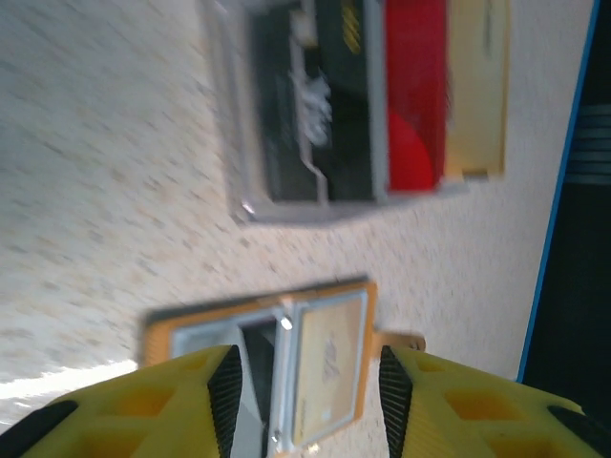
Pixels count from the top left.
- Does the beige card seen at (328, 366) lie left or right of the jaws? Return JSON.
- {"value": "right"}
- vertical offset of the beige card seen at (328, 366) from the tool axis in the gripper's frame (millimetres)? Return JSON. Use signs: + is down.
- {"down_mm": 111}
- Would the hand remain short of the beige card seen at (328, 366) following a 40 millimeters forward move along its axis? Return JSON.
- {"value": true}
